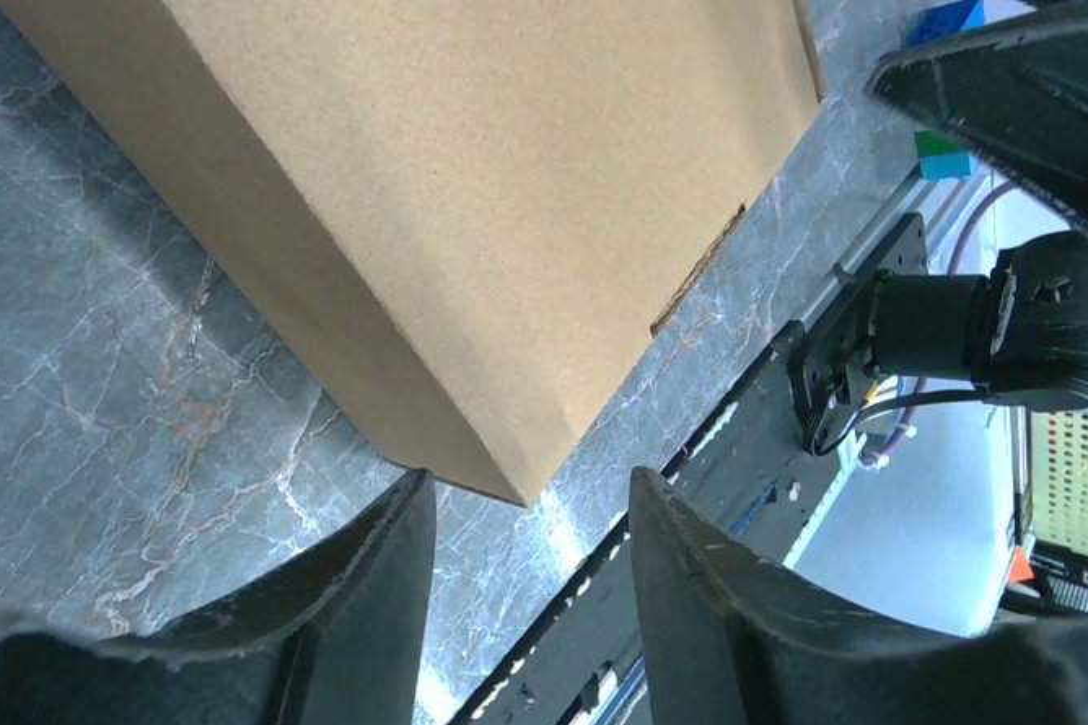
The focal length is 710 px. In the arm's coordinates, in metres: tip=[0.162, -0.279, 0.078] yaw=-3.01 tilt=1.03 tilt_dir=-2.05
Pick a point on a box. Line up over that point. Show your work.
Box: pixel (458, 171)
Spot straight below the gripper: (490, 472)
Offset right in the image: about -0.014 m
Offset up in the image: about 0.062 m
Image right, in the arm's axes = (cos(yaw), sin(yaw)) = (cos(-3.01), sin(-3.01)) = (-0.991, -0.131)
Image up, in the arm's axes = (-sin(yaw), cos(yaw)) = (0.131, -0.991)
Move = offset right * image right + offset up * image up = -0.014 * (-0.991, -0.131) + 0.062 * (0.131, -0.991) = (0.022, -0.060) m
Goal = tip + move = (0.162, -0.279) + (0.022, -0.060) = (0.184, -0.339) m
Distance to move = sqrt(0.022^2 + (-0.060)^2) = 0.064 m
Lined up to begin with (within 0.02 m)? 0.064 >= 0.02, so no
